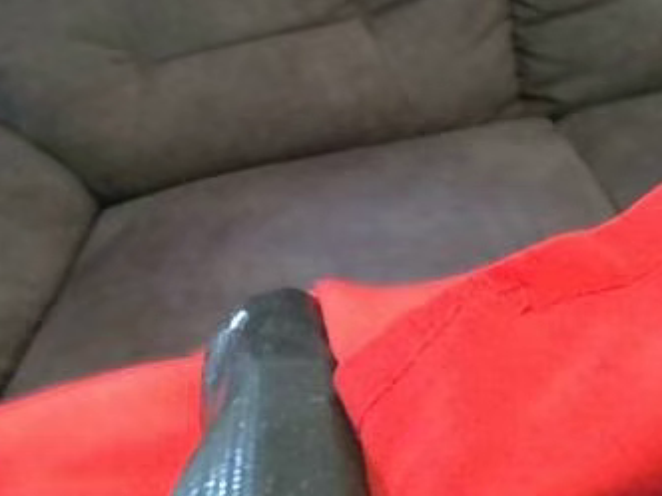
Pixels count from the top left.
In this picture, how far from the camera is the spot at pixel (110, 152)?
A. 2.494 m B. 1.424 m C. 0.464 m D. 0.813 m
D
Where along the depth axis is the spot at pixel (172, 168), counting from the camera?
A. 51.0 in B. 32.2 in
B
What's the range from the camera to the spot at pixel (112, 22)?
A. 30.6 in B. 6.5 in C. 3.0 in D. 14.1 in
A
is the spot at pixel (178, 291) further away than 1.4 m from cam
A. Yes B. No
B
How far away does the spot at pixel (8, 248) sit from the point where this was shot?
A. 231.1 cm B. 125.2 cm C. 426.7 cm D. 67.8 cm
D
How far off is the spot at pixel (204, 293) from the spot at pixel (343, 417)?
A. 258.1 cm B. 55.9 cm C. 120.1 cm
B
